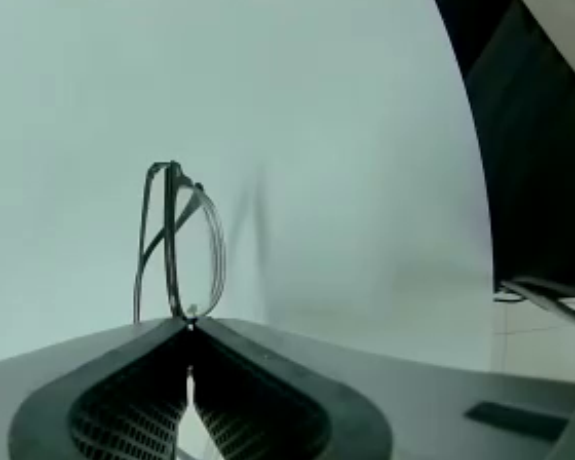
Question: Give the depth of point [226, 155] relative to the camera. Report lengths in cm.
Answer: 19.8 centimeters, roughly.

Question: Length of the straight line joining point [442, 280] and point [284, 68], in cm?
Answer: Close to 18.1 centimeters.

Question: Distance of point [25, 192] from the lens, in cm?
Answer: Roughly 17.1 centimeters from the viewpoint.

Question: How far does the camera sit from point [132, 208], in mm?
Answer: Estimated at 183 millimeters.

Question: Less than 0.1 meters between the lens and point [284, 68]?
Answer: No.

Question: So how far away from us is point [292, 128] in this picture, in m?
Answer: 0.208 meters, roughly.

